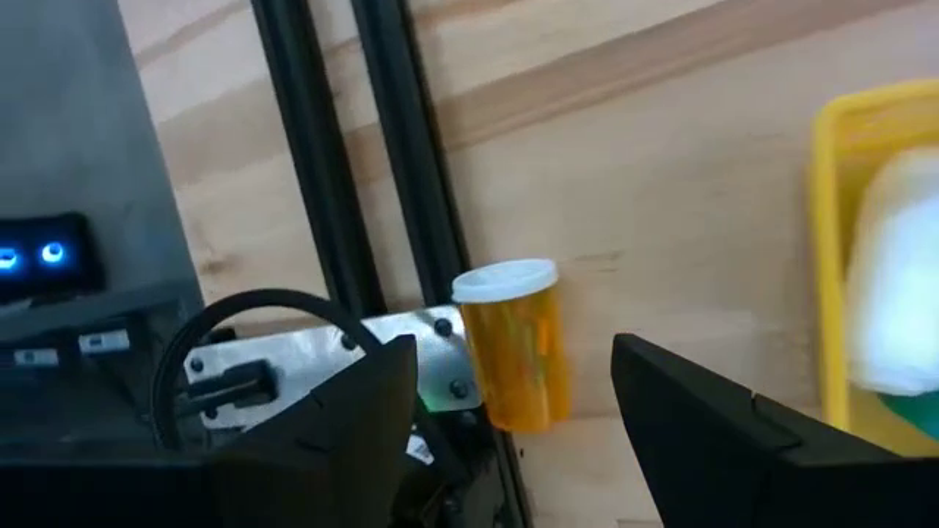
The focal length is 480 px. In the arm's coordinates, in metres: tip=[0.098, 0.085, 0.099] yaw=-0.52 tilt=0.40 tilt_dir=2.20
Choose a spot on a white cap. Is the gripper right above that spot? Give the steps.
White cap: at (503, 280)
Spot straight below the gripper: (589, 265)
Offset right in the picture ~ -0.028 m
Offset up in the picture ~ -0.001 m
Picture right, in the arm's axes = (cos(yaw), sin(yaw)) = (cos(-0.52), sin(-0.52)) = (0.868, -0.497)
Picture up, in the arm's axes = (-sin(yaw), cos(yaw)) = (0.497, 0.868)
Move = offset right * picture right + offset up * picture up = -0.028 * (0.868, -0.497) + (-0.001) * (0.497, 0.868) = (-0.025, 0.013) m
Target = tip + move = (0.098, 0.085) + (-0.025, 0.013) = (0.073, 0.098) m
Length of the move = sqrt((-0.025)**2 + 0.013**2) = 0.028 m
Lined up (within 0.02 m)? 0.028 >= 0.02, so no
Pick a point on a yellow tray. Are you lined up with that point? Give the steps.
Yellow tray: at (875, 123)
Spot straight below the gripper: (589, 265)
Offset right in the picture ~ 0.100 m
Offset up in the picture ~ 0.059 m
Picture right, in the arm's axes = (cos(yaw), sin(yaw)) = (cos(-0.52), sin(-0.52)) = (0.868, -0.497)
Picture up, in the arm's axes = (-sin(yaw), cos(yaw)) = (0.497, 0.868)
Move = offset right * picture right + offset up * picture up = 0.100 * (0.868, -0.497) + 0.059 * (0.497, 0.868) = (0.116, 0.002) m
Target = tip + move = (0.098, 0.085) + (0.116, 0.002) = (0.214, 0.087) m
Length of the move = sqrt(0.116**2 + 0.002**2) = 0.116 m
Lined up (within 0.02 m)? 0.116 >= 0.02, so no
